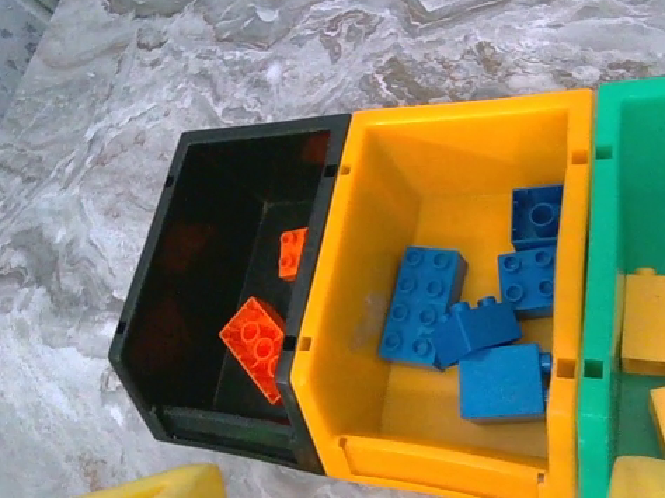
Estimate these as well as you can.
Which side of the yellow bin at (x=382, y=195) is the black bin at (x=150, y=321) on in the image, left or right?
Left
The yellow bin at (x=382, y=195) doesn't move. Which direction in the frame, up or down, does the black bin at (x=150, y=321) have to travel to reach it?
Up
